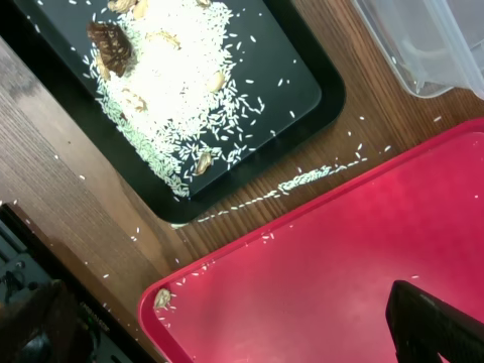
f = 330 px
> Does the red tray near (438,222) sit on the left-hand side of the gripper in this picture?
nope
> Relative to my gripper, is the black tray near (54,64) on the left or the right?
From the hand's current position, the black tray near (54,64) is to the left.
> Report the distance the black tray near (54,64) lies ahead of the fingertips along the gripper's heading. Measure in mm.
The black tray near (54,64) lies ahead of the gripper tips, along the gripper axis, by 226 mm.
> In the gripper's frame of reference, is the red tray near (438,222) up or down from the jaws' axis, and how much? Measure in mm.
In the tool frame, the vertical correction needed to align with the red tray near (438,222) is 100 mm down.
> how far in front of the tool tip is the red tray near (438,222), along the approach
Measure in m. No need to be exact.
For the fingertips to be even with the red tray near (438,222), the arm must advance 0.19 m.
